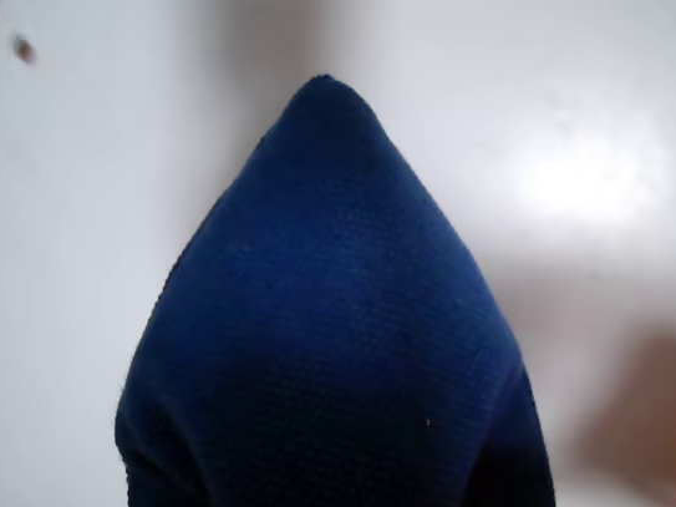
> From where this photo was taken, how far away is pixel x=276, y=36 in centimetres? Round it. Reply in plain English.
16 centimetres or so.
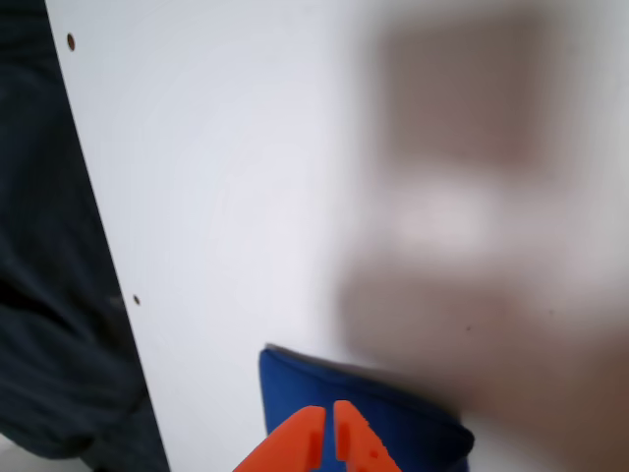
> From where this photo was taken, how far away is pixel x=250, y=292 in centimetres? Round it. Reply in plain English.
17 centimetres or so.
